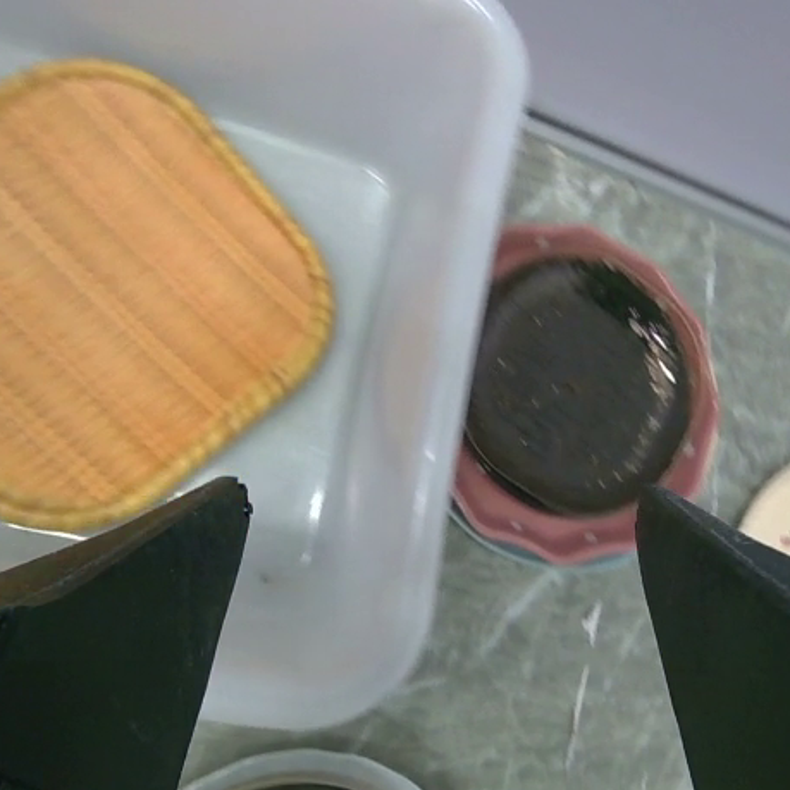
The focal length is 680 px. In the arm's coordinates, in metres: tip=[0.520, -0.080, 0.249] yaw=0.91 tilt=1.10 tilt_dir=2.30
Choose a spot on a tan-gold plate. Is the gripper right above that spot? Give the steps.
Tan-gold plate: pixel (128, 300)
Where the gripper would land: (315, 525)
Error right in the picture ≈ -0.099 m
Error up in the picture ≈ 0.106 m
Picture right, in the arm's axes = (cos(yaw), sin(yaw)) = (cos(0.91), sin(0.91)) = (0.614, 0.790)
Picture up, in the arm's axes = (-sin(yaw), cos(yaw)) = (-0.790, 0.614)
Move = error right × picture right + error up × picture up = -0.099 × (0.614, 0.790) + 0.106 × (-0.790, 0.614) = (-0.145, -0.013) m
Goal = tip + move = (0.520, -0.080) + (-0.145, -0.013) = (0.375, -0.093) m
Length of the move = √((-0.145)² + (-0.013)²) = 0.146 m
Lined up (within 0.02 m)? 0.146 ≥ 0.02, so no
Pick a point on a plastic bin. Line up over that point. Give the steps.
Plastic bin: pixel (372, 111)
Where the gripper would land: (315, 525)
Error right in the picture ≈ 0.012 m
Error up in the picture ≈ 0.214 m
Picture right, in the arm's axes = (cos(yaw), sin(yaw)) = (cos(0.91), sin(0.91)) = (0.614, 0.790)
Picture up, in the arm's axes = (-sin(yaw), cos(yaw)) = (-0.790, 0.614)
Move = error right × picture right + error up × picture up = 0.012 × (0.614, 0.790) + 0.214 × (-0.790, 0.614) = (-0.162, 0.141) m
Goal = tip + move = (0.520, -0.080) + (-0.162, 0.141) = (0.358, 0.061) m
Length of the move = √((-0.162)² + 0.141²) = 0.215 m
Lined up already (within 0.02 m)? 0.215 ≥ 0.02, so no
